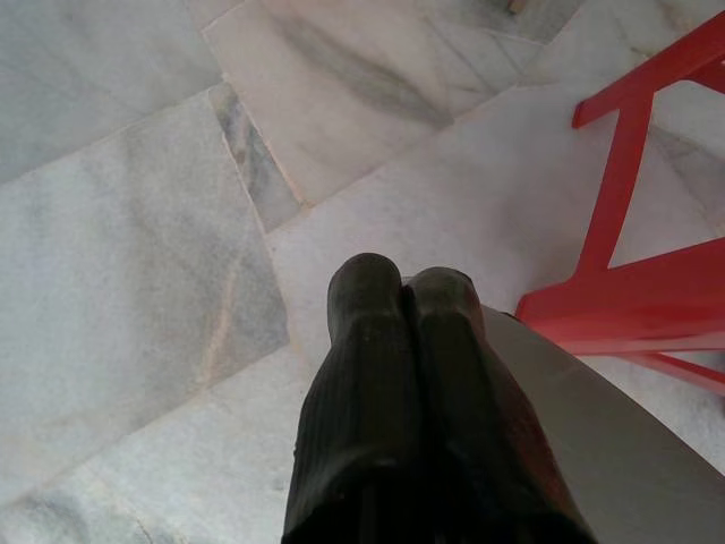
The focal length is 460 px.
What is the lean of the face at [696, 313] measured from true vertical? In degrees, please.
5
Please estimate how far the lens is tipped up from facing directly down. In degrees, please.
9
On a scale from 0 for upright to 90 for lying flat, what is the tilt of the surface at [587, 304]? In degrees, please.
8
